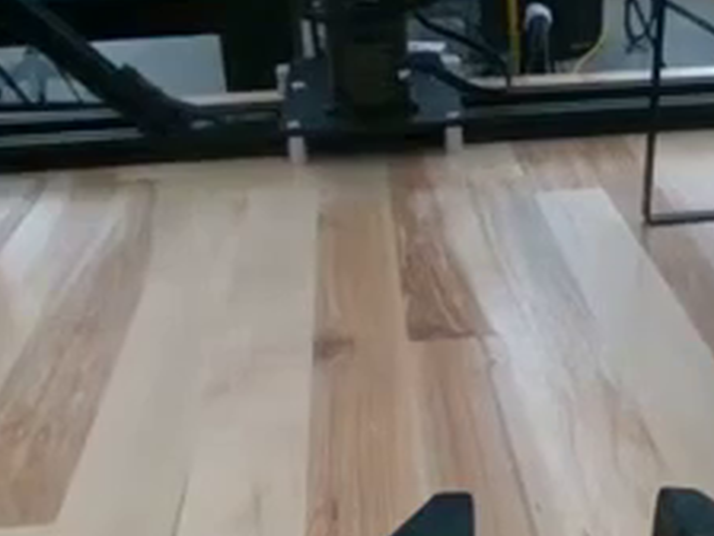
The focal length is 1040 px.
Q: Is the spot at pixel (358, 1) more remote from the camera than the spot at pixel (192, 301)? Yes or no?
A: Yes.
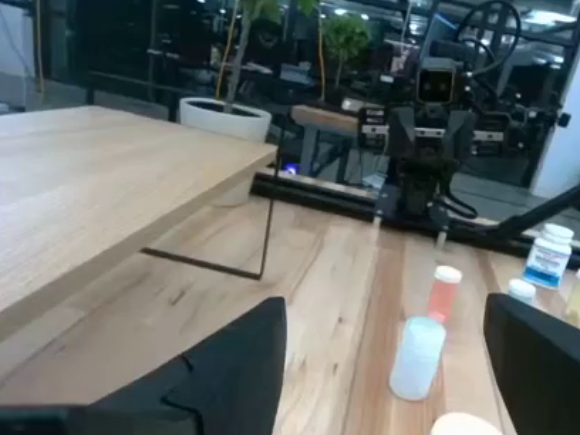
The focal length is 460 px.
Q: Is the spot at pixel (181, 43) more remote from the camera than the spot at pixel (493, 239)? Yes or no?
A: Yes.
